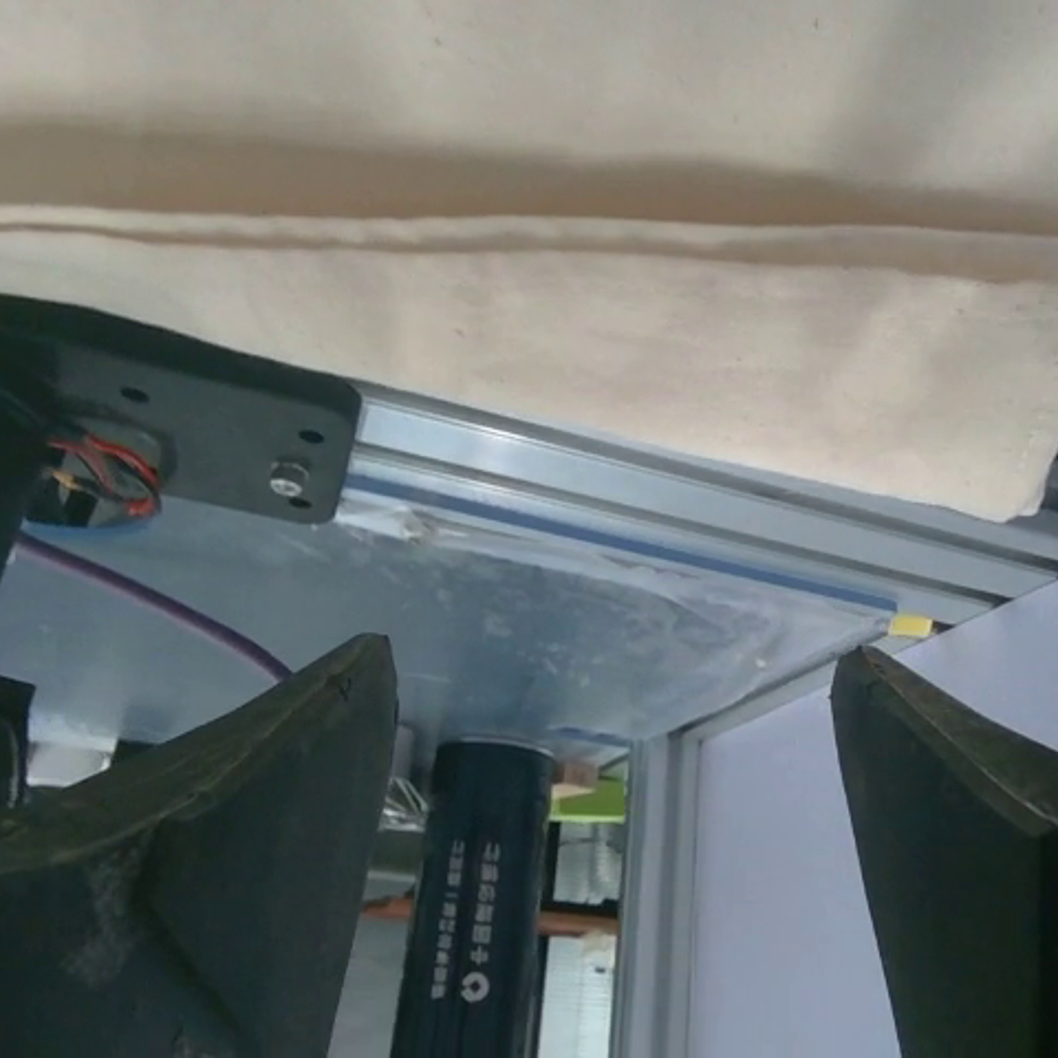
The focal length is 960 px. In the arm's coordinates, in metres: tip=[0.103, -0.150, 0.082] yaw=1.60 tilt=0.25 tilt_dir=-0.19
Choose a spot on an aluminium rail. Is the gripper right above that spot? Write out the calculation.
Aluminium rail: pixel (699, 519)
Where the gripper would land: (630, 350)
Error right in the picture ≈ 0.019 m
Error up in the picture ≈ -0.107 m
Picture right, in the arm's axes = (cos(yaw), sin(yaw)) = (cos(1.60), sin(1.60)) = (-0.029, 1.000)
Picture up, in the arm's axes = (-sin(yaw), cos(yaw)) = (-1.000, -0.029)
Move = error right · picture right + error up · picture up = 0.019 · (-0.029, 1.000) + (-0.107) · (-1.000, -0.029) = (0.106, 0.022) m
Target = tip + move = (0.103, -0.150) + (0.106, 0.022) = (0.209, -0.128) m
Distance to move = √(0.106² + 0.022²) = 0.108 m
Lined up (within 0.02 m)? 0.108 ≥ 0.02, so no
